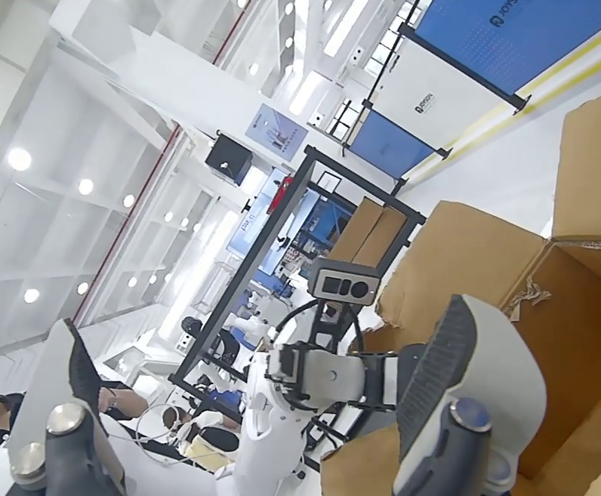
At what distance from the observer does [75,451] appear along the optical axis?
0.068 m

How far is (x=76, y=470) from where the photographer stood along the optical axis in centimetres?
6.4

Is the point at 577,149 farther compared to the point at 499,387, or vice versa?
the point at 577,149

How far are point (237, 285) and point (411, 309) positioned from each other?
24.43 inches

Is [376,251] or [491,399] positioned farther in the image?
[376,251]

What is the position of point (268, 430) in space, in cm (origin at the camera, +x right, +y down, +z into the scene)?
(-3.9, 22.8, 43.8)

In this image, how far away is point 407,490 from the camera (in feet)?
0.220

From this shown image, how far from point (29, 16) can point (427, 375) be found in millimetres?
4994

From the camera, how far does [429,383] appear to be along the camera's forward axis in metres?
0.090

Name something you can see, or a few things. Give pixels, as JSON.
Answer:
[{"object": "black-framed rack", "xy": [363, 180]}]

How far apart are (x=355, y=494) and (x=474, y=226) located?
12.63 inches

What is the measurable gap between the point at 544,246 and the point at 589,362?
131 millimetres

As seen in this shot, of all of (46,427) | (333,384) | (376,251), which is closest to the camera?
(46,427)

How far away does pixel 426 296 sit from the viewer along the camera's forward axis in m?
0.453

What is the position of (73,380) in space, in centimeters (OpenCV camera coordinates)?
(-5.8, 3.4, 8.8)

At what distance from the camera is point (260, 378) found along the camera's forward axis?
0.426 metres

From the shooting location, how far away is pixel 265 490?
1.500 ft

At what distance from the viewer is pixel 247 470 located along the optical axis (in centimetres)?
45.6
